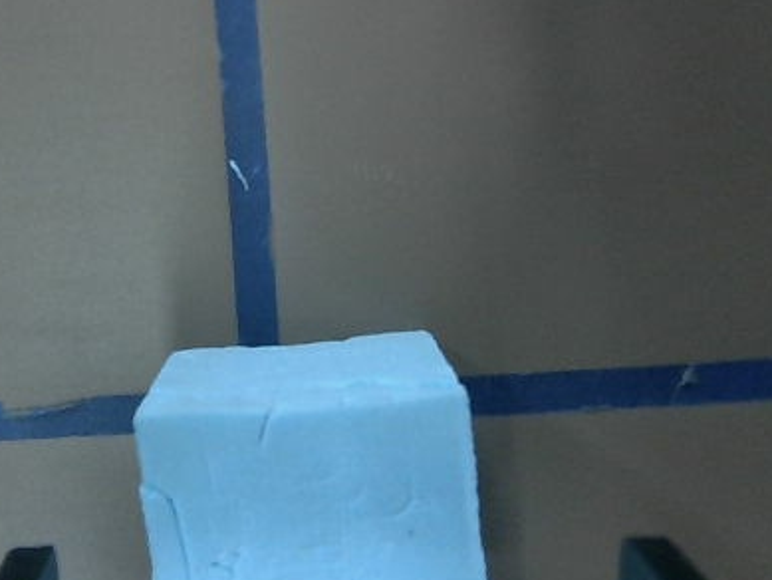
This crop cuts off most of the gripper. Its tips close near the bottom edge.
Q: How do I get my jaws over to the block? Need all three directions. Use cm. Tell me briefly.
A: Looks like 0.4 centimetres left, 1.6 centimetres up and 0.4 centimetres forward.
